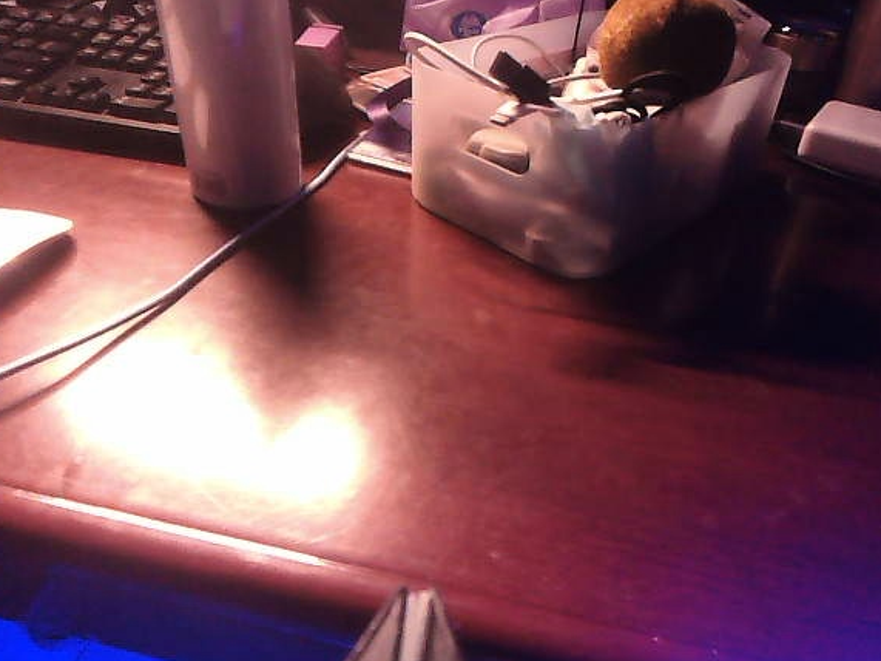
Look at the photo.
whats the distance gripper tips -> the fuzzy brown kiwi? About 32.0 cm
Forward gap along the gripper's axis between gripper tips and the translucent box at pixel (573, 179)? About 27.6 cm
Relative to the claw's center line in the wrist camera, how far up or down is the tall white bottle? Up: 1.4 cm
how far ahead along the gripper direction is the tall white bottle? About 31.7 cm
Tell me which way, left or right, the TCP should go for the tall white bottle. Left
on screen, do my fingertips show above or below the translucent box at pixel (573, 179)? Below
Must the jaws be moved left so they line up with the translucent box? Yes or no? No
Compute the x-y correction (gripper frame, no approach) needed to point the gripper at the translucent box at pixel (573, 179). Right: 5.0 cm, down: 2.9 cm
